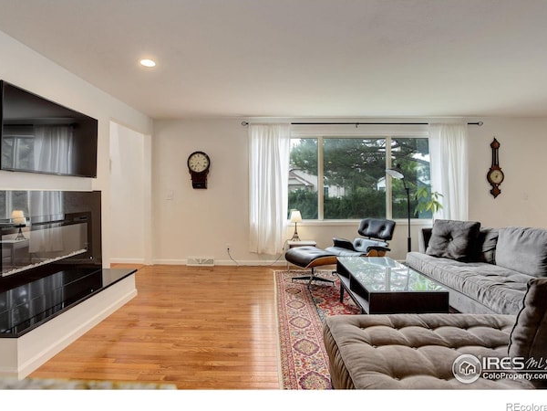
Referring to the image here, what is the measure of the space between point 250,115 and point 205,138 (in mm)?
798

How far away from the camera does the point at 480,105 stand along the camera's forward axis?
3874mm

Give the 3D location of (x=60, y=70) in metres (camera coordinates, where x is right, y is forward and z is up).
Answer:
(-1.98, 2.65, 1.25)

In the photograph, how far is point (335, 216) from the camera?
465 cm

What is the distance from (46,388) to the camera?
53cm

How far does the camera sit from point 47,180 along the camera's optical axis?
2488 mm

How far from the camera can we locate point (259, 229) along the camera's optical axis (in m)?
4.40

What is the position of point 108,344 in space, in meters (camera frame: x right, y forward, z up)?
(-1.18, 2.05, -1.00)

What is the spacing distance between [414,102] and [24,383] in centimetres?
429

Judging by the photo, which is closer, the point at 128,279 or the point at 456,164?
the point at 128,279

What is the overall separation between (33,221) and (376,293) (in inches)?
105

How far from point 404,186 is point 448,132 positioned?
1029mm

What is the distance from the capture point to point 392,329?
1380 mm

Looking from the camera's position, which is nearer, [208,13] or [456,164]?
[208,13]

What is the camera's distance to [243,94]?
11.1 feet

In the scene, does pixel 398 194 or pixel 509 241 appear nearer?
pixel 509 241

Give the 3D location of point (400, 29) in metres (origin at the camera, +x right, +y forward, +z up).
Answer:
(0.92, 2.07, 1.27)

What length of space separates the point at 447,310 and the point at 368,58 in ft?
7.02

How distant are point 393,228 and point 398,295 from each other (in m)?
1.97

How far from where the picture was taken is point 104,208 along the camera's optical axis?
3.31 m

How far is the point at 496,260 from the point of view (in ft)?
9.39

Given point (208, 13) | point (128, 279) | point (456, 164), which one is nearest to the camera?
point (208, 13)

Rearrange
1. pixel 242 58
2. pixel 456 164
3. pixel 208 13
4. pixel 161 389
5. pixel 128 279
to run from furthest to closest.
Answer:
pixel 456 164
pixel 128 279
pixel 242 58
pixel 208 13
pixel 161 389
